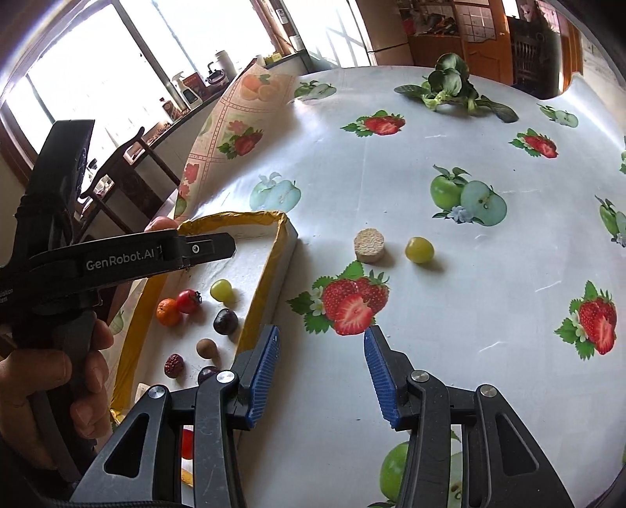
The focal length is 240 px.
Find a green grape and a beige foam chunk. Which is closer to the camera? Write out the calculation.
Green grape: pixel (220, 290), depth ≈ 25.1 cm
Beige foam chunk: pixel (368, 240), depth ≈ 22.4 cm
Comparison: 22.4 < 25.1
Answer: beige foam chunk
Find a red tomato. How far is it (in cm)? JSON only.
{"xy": [187, 302], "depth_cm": 25.2}
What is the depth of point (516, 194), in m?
0.198
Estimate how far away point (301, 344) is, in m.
0.207
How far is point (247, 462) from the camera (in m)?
0.153
